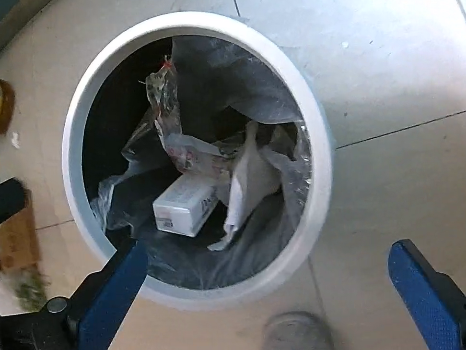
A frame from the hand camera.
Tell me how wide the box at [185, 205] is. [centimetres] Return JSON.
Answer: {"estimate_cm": 5}
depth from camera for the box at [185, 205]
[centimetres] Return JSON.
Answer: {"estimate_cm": 28}
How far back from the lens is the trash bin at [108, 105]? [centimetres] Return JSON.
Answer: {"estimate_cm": 25}
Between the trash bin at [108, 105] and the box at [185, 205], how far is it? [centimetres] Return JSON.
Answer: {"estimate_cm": 12}
